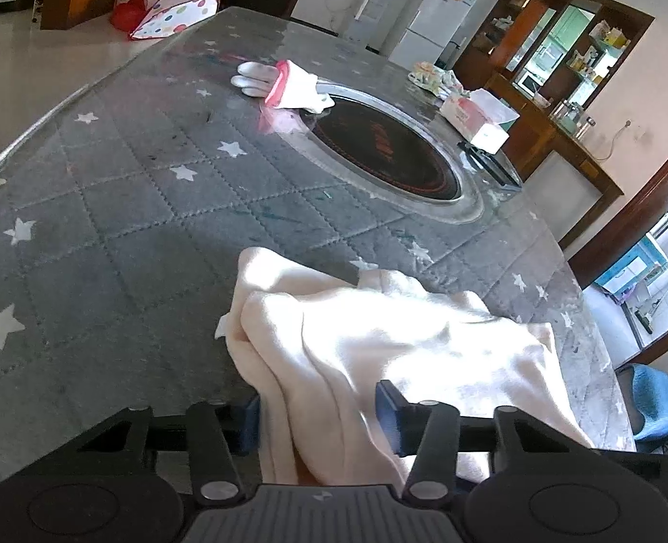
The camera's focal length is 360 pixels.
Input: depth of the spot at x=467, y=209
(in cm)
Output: approximately 41.9 cm
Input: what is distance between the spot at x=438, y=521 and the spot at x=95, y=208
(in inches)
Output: approximately 9.4 in
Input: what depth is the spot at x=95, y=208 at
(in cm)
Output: approximately 19.2 cm
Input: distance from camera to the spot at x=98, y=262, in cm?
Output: approximately 17.0 cm
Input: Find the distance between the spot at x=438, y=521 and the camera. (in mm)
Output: approximately 49 mm
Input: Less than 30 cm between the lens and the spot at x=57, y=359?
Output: yep
